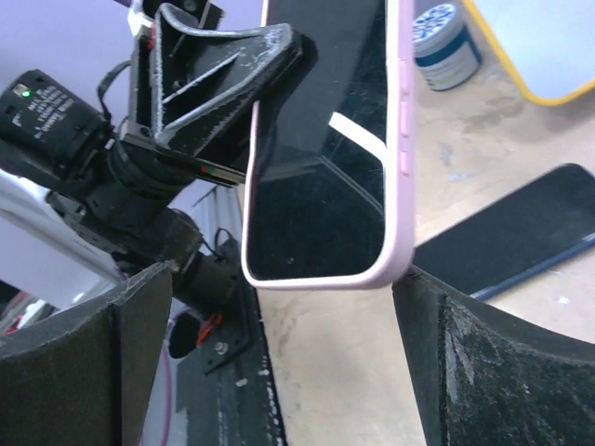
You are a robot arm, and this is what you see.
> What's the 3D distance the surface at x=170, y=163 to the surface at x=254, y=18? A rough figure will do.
475 millimetres
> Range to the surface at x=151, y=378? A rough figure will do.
125 millimetres
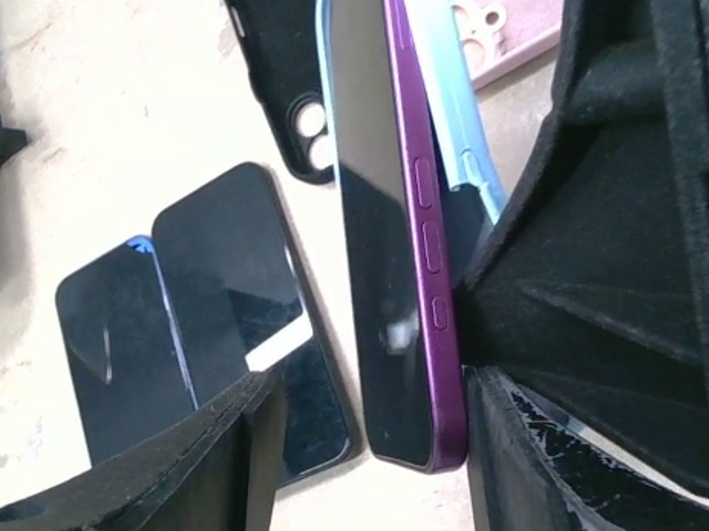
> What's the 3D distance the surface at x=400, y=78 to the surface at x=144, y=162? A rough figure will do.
241 millimetres
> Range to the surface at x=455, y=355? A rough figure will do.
139 millimetres
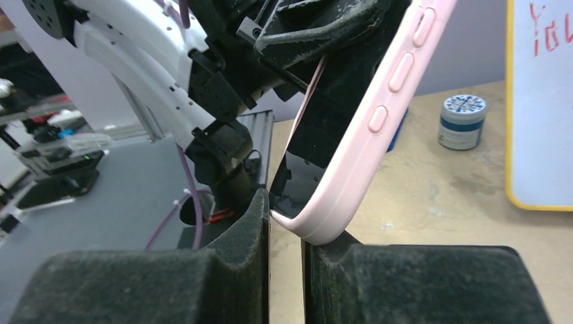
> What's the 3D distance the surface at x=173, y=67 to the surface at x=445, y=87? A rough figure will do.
585 millimetres
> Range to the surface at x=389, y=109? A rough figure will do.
74 millimetres
